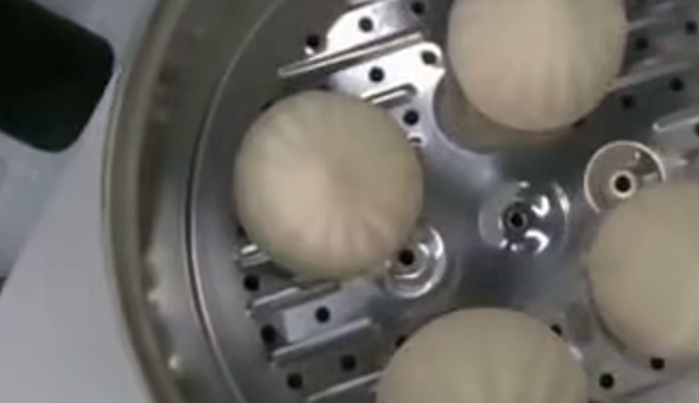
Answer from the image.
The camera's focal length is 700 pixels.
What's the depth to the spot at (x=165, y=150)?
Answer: 281mm
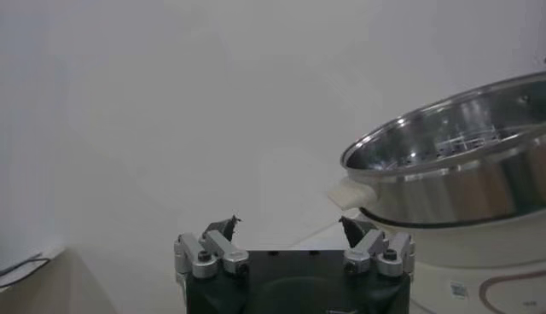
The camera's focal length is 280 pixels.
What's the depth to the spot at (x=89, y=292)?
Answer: 695mm
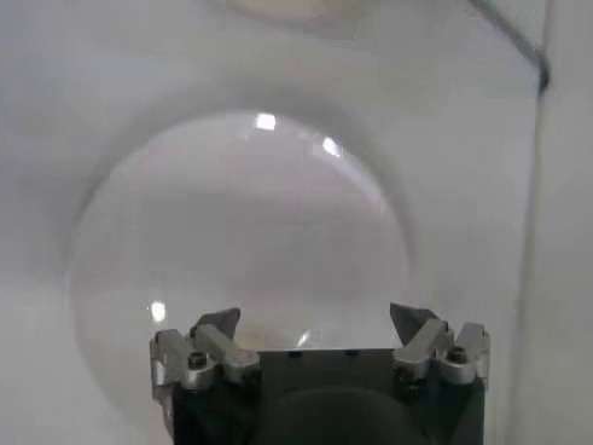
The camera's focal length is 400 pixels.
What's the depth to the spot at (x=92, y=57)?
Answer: 387mm
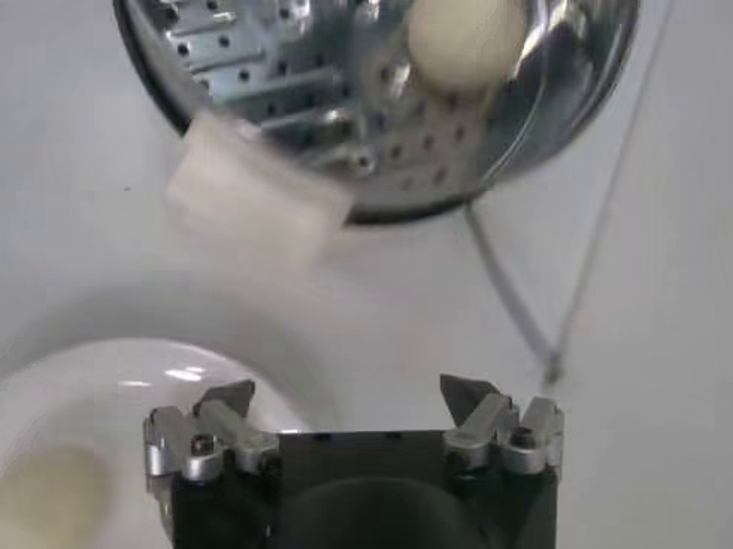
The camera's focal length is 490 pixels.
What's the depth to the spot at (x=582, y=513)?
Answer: 503mm
